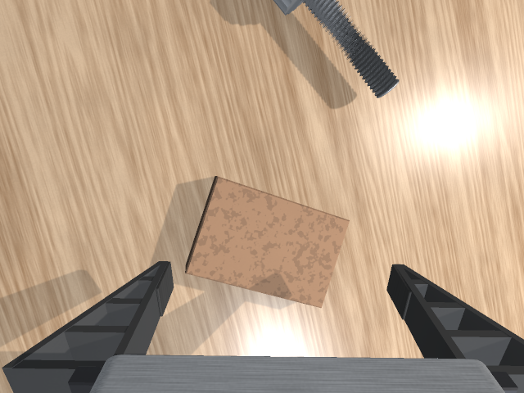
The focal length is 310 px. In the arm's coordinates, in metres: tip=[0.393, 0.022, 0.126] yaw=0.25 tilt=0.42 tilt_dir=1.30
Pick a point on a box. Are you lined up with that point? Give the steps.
Box: pixel (266, 243)
Where the gripper would land: (267, 261)
Offset right in the picture ≈ 0.000 m
Offset up in the picture ≈ 0.010 m
Picture right, in the arm's axes = (cos(yaw), sin(yaw)) = (cos(0.25), sin(0.25)) = (0.969, 0.247)
Picture up, in the arm's axes = (-sin(yaw), cos(yaw)) = (-0.247, 0.969)
Move = offset right * picture right + offset up * picture up = 0.000 * (0.969, 0.247) + 0.010 * (-0.247, 0.969) = (-0.002, 0.010) m
New position = tip + move = (0.393, 0.022) + (-0.002, 0.010) = (0.391, 0.032) m
Distance to move = sqrt((-0.002)^2 + 0.010^2) = 0.010 m
Lined up (within 0.02 m)? 0.010 < 0.02, so yes
